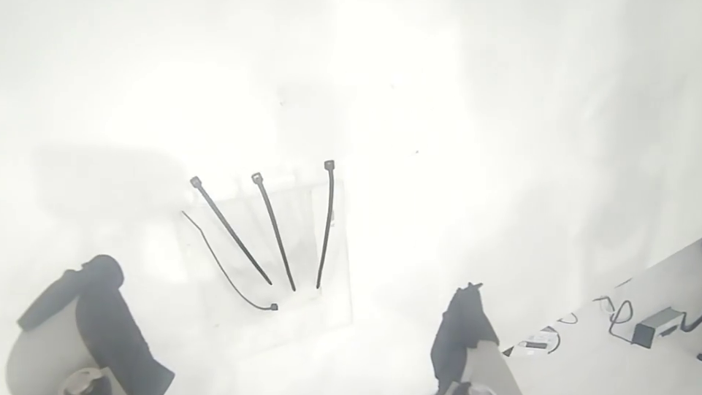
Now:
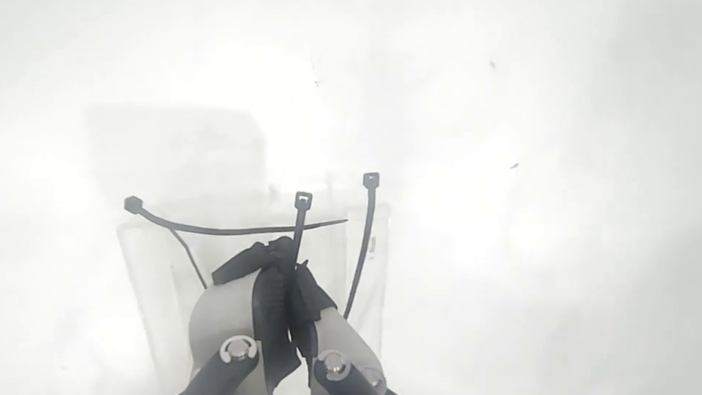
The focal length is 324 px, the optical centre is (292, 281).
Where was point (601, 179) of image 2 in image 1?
[475, 153]
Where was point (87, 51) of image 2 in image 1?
[119, 87]
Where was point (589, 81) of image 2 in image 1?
[455, 89]
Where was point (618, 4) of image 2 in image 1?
[464, 40]
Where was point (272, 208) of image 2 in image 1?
[260, 192]
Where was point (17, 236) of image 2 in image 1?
[66, 231]
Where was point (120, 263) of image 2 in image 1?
[149, 245]
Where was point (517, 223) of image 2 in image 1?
[428, 189]
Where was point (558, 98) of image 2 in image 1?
[439, 101]
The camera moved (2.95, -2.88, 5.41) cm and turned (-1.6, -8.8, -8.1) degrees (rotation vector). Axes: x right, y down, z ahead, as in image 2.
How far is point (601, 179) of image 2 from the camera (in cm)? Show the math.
In image 1: (475, 153)
Lens distortion: small
Corrected for the turn = (475, 153) rotated by (1.6, 8.8, 8.1) degrees = (570, 161)
Disparity in x = 570 - 601 = -31 px
Pixels from centre = 570 - 292 = 278 px
Depth = (focal length * move right - pixels from centre * move ahead) / disparity = (324 * 2.95 - 278 * 5.41) / (-31) = (955.8 - 1503.98) / (-31) = -548.18 / (-31) = 17.7 cm
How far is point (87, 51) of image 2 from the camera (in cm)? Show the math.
In image 1: (119, 87)
Lens distortion: small
Corrected for the turn = (119, 87) rotated by (1.6, 8.8, 8.1) degrees = (204, 68)
Disparity in x = 204 - 87 = 117 px
Pixels from centre = 204 - 292 = -88 px
Depth = (focal length * move right - pixels from centre * move ahead) / disparity = (324 * 2.95 - (-88) * 5.41) / 117 = (955.8 - (-476.08)) / 117 = 1431.88 / 117 = 12.2 cm
